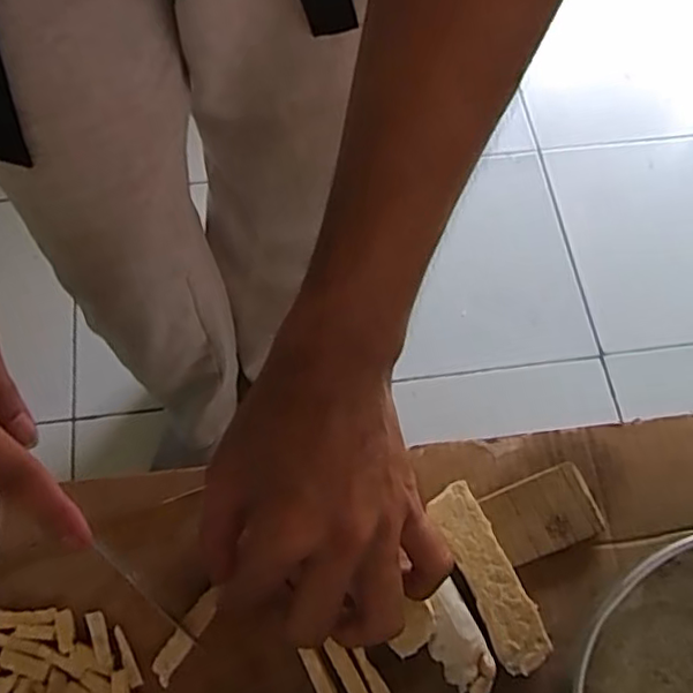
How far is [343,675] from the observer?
1.055 ft

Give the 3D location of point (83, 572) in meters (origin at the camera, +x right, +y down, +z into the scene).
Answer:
(-0.131, 0.112, 0.347)

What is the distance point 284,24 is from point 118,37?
0.11 metres

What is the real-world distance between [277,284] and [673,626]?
22.67 inches

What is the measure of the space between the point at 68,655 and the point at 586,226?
4.649ft

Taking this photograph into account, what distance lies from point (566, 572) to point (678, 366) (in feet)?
3.65

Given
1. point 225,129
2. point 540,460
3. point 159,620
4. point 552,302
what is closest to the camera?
point 159,620

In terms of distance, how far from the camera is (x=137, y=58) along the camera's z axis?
1.534ft

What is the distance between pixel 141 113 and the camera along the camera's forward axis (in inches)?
19.41

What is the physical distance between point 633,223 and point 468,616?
130.4 cm

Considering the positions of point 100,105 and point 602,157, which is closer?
point 100,105

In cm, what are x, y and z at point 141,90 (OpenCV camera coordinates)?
(-14.1, -17.6, 48.4)

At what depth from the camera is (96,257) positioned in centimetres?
54.4

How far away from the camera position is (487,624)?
0.33m

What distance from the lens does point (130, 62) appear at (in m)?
0.47

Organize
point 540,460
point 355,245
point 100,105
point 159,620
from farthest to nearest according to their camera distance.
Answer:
1. point 100,105
2. point 540,460
3. point 159,620
4. point 355,245

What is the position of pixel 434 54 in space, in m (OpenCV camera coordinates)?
(0.035, -0.115, 0.278)

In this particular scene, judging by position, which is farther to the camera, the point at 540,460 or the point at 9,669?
the point at 540,460

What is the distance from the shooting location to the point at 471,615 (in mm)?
331

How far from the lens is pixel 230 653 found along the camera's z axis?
32.9 centimetres

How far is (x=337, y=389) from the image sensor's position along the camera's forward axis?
11.78 inches

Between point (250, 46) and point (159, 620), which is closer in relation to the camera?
point (159, 620)

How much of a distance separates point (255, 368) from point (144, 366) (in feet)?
0.71
